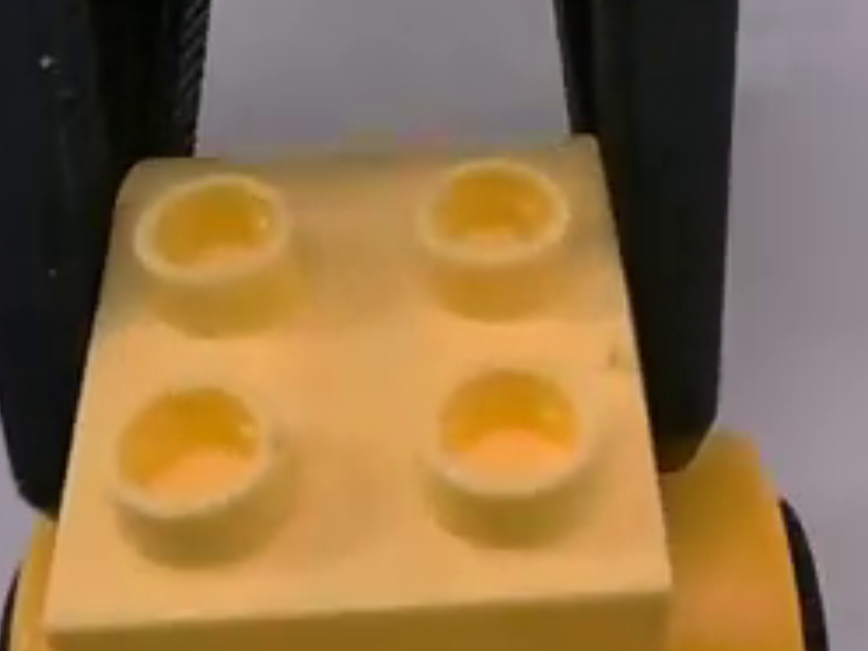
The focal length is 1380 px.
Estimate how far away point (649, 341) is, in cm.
8.9
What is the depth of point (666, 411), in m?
0.09
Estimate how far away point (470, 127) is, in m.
0.18
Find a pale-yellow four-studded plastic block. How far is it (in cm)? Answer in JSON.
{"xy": [358, 579], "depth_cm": 7.4}
